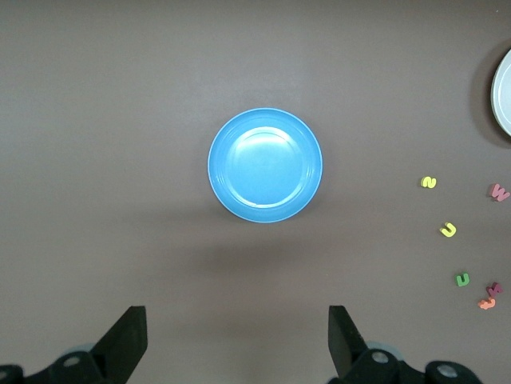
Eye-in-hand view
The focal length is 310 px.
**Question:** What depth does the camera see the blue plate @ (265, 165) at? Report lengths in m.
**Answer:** 0.548 m

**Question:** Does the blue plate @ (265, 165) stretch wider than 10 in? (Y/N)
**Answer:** N

